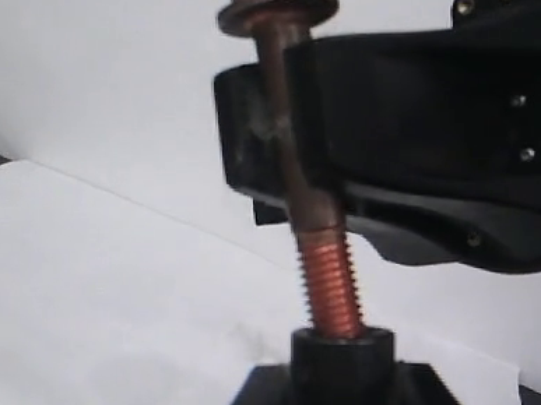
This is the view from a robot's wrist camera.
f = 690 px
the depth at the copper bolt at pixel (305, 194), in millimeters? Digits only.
117

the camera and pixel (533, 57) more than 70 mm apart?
Yep

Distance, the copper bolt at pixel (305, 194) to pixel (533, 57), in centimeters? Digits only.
6

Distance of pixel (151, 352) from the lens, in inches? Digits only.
21

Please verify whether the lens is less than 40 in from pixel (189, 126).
Yep

